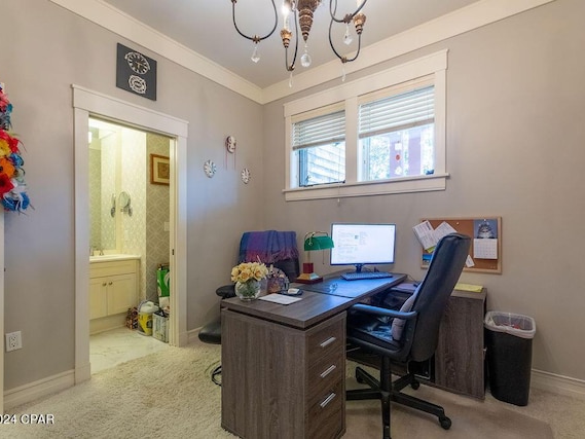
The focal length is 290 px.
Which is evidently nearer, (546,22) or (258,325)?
(258,325)

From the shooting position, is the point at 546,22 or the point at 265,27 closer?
the point at 546,22

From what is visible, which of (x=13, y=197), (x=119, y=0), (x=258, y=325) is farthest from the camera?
(x=119, y=0)

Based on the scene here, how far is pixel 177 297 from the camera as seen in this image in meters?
2.90

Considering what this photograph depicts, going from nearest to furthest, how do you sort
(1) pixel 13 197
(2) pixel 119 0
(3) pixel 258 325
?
(3) pixel 258 325, (1) pixel 13 197, (2) pixel 119 0

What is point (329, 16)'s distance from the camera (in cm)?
241

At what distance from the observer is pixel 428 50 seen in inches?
98.2

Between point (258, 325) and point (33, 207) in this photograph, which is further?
point (33, 207)

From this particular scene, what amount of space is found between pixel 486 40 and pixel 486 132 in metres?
0.71

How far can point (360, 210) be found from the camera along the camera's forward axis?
2.89 m

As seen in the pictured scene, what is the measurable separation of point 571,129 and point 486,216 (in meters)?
0.76

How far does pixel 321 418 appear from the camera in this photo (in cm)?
145

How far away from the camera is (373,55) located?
279cm

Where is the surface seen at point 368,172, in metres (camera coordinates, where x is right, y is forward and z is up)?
(0.77, 2.93, 0.47)

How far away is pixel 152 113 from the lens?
2.70m

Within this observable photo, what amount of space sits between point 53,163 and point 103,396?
1.66 meters

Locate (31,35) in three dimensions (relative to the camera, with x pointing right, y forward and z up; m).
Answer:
(-1.76, 2.07, 1.24)

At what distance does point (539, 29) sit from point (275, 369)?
2841 millimetres

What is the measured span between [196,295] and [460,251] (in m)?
2.50

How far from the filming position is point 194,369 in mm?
2447

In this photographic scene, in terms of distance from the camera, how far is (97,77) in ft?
7.75

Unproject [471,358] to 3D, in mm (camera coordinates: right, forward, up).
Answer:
(1218, 1946, -943)

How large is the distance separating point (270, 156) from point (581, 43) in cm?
288
